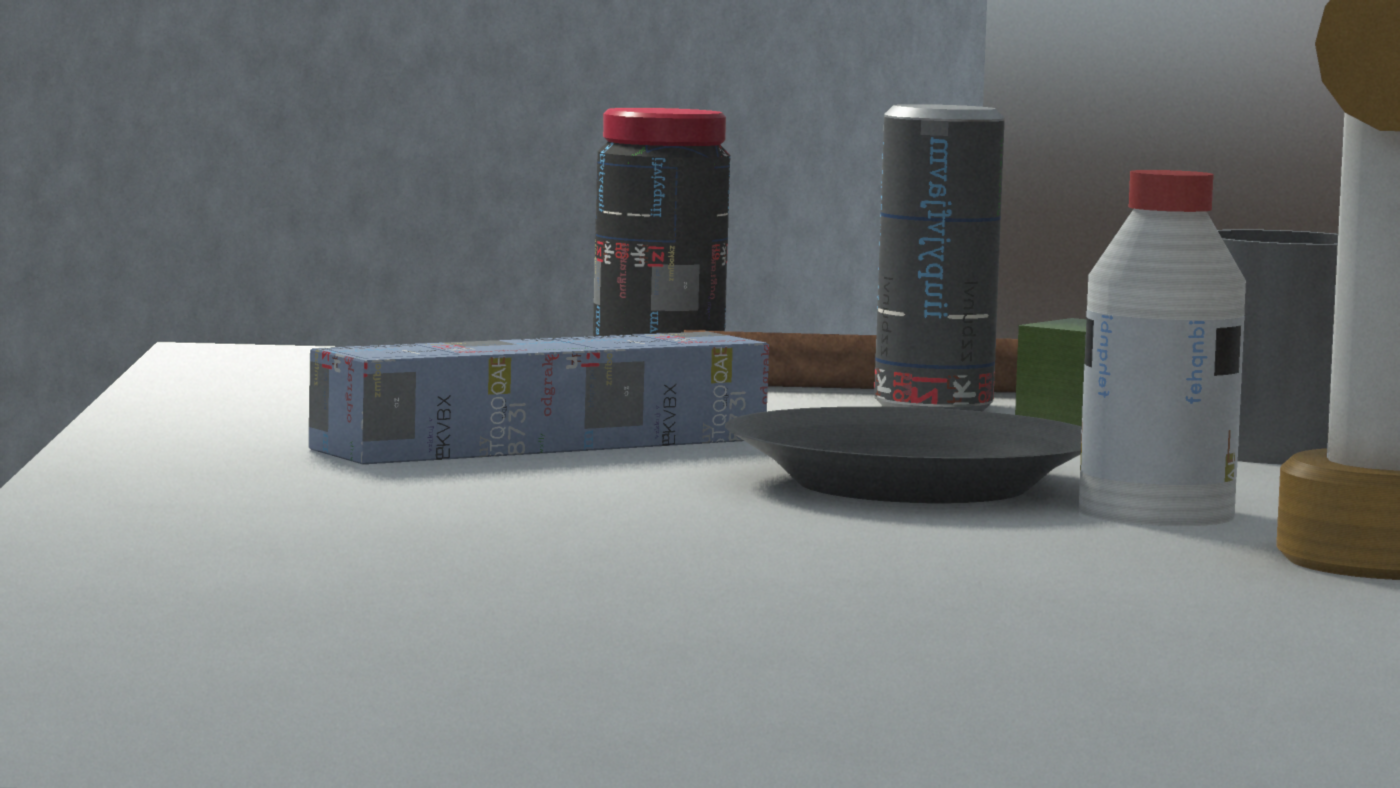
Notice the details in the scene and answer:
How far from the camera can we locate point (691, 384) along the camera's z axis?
4.818 ft

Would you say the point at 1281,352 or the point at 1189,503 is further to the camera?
the point at 1281,352

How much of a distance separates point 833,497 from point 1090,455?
3.87 inches

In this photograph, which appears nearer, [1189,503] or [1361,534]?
[1361,534]

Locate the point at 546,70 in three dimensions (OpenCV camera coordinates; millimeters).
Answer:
(-244, -513, 5740)

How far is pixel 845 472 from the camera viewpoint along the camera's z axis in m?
1.327

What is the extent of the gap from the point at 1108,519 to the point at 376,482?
0.890 ft

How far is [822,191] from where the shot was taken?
253.41 inches

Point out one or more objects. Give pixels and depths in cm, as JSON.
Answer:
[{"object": "bottle", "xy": [1163, 362], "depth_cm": 129.0}, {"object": "jar", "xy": [661, 222], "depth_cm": 168.5}]

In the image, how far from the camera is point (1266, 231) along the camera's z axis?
4.993 feet

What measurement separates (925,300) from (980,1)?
17.418ft

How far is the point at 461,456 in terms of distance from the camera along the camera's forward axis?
4.637 ft

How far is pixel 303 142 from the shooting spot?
5.277 meters

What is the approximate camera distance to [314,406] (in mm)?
1421

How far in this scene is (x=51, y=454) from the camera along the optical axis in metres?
1.394

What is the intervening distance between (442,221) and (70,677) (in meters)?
4.596

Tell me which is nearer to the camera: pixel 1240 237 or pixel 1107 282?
pixel 1107 282

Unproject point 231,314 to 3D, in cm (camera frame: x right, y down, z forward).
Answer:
(-67.2, -11.4, 518.4)
